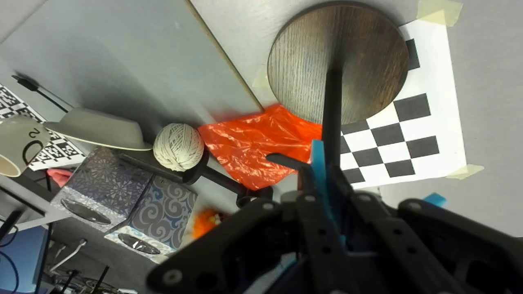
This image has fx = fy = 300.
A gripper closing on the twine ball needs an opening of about three inches.
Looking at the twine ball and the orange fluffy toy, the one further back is the orange fluffy toy.
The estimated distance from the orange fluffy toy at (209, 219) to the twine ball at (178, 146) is eleven inches.
